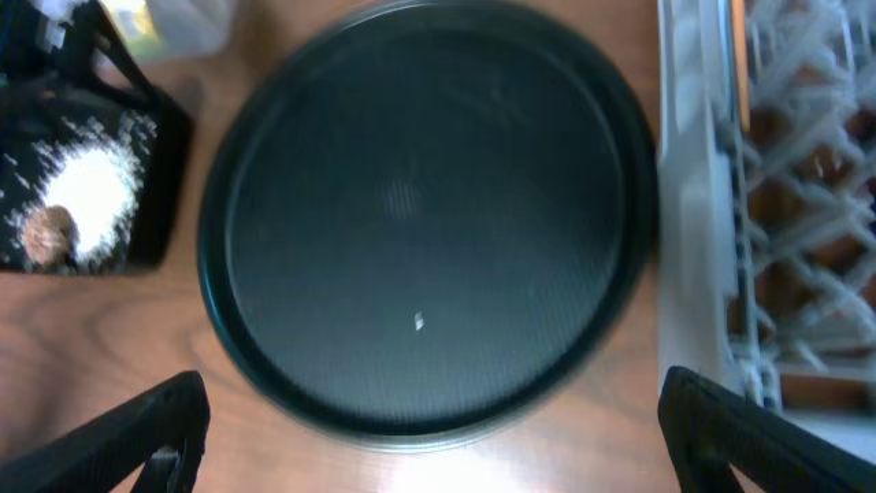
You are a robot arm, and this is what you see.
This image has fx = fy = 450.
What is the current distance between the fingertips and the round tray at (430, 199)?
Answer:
I estimate 26.4 cm.
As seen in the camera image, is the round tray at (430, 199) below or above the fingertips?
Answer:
In the camera image, the round tray at (430, 199) is above the fingertips.
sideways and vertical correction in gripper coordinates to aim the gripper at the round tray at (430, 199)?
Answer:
It's 0.5 cm left and 4.2 cm down in the gripper's frame.
